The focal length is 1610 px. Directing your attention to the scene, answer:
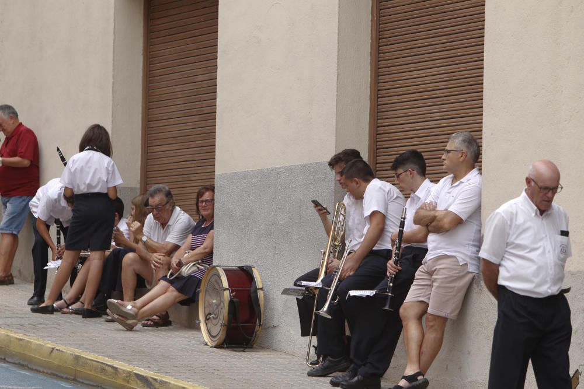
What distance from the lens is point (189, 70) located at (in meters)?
19.1

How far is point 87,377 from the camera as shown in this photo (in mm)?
12849

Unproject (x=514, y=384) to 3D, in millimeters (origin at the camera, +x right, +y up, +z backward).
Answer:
(1269, -1088, -9198)

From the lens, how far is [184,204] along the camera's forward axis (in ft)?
62.2

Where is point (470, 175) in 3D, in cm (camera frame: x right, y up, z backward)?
(129, 14, -1164)

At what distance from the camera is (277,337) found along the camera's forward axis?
49.9ft

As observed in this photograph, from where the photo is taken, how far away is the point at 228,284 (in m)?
14.8

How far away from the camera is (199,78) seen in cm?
1881

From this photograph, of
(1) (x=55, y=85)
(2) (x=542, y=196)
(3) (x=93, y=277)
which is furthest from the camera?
(1) (x=55, y=85)

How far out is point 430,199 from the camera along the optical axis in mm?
11901

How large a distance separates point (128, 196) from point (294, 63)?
5215 millimetres

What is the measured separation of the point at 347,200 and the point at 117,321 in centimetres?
345

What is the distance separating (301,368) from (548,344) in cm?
454

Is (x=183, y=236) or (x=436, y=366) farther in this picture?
(x=183, y=236)

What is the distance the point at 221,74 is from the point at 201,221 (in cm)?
160

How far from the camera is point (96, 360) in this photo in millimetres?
12849

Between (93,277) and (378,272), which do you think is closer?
(378,272)

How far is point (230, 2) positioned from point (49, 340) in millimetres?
4355

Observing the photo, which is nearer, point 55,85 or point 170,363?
point 170,363

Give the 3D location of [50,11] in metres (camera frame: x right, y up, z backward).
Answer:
(-3.22, 2.45, -21.49)

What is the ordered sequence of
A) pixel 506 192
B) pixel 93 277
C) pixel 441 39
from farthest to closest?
pixel 93 277, pixel 441 39, pixel 506 192

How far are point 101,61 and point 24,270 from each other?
11.7ft

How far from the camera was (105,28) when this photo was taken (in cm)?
1998
